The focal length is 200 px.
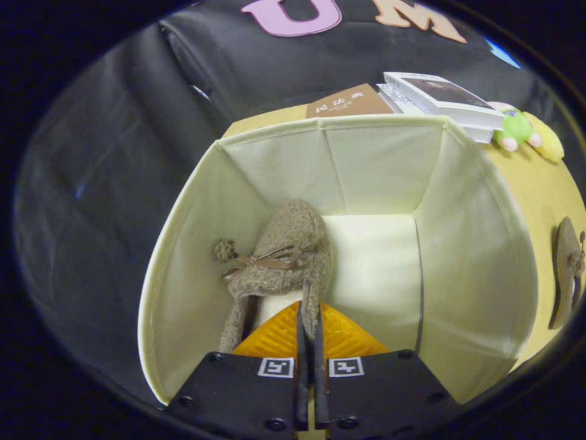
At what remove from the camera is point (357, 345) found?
0.079 m

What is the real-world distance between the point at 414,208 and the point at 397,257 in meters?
0.070

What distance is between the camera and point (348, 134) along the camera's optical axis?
142 mm

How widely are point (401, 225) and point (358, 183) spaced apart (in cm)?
8.3

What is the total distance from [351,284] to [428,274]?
0.086 meters

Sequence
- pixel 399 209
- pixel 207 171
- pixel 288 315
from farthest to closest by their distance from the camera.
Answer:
pixel 399 209, pixel 207 171, pixel 288 315

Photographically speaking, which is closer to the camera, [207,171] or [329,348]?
[329,348]

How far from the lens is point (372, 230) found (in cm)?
22.5

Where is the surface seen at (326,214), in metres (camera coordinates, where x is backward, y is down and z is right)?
(-0.255, -0.008, 0.043)

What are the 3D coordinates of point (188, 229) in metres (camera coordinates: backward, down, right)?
(-0.148, 0.008, -0.085)

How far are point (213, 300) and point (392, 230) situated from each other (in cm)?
21.0

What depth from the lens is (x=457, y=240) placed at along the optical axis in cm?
11.2

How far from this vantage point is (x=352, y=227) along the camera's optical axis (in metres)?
0.237

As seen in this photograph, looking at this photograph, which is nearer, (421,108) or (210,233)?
(210,233)

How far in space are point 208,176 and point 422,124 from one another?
7.41 inches

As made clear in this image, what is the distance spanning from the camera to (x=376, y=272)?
201mm

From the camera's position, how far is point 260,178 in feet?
0.704

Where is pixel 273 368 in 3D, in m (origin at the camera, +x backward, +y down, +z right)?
(-0.059, 0.068, -0.010)

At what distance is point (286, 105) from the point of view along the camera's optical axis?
62.1 centimetres

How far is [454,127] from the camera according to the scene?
92 millimetres

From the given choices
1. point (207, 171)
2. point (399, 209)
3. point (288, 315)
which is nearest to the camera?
point (288, 315)

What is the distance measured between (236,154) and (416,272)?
0.238 m

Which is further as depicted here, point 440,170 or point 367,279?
point 367,279
